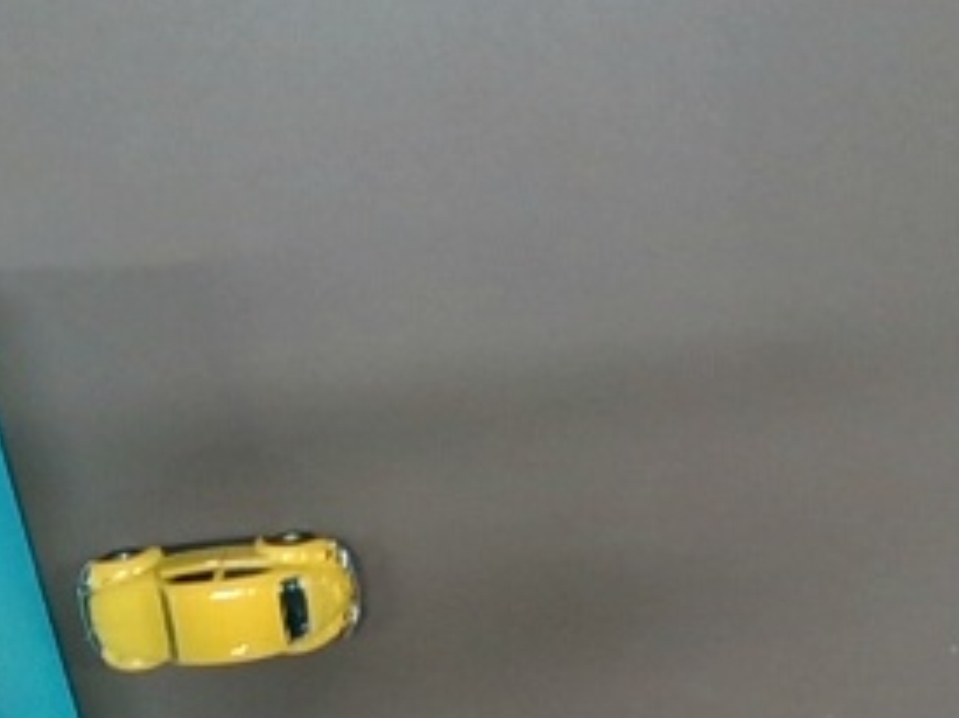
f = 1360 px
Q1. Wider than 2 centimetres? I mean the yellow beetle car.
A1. Yes

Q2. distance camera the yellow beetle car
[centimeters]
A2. 51.2 centimetres from the camera.

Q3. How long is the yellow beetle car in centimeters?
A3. Somewhere around 10.9 centimetres.

